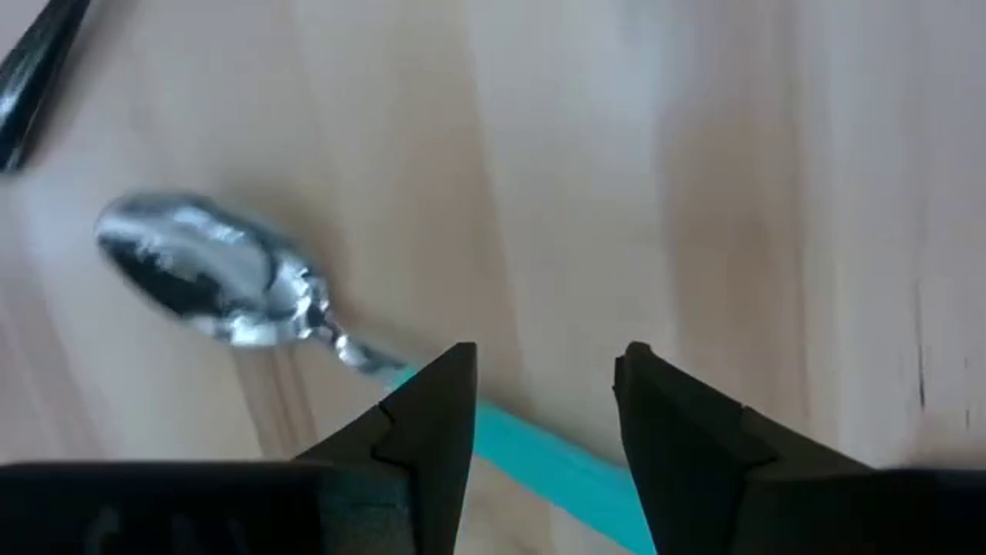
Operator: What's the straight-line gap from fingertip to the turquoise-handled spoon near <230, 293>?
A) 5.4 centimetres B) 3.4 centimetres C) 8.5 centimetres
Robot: C)
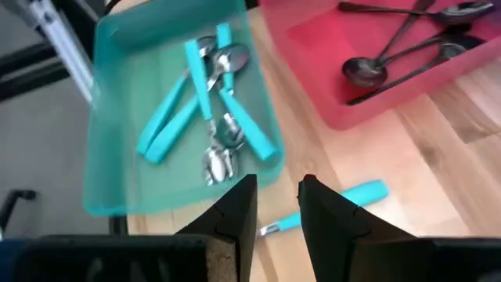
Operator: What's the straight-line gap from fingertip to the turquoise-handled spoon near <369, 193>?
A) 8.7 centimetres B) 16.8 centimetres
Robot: B)
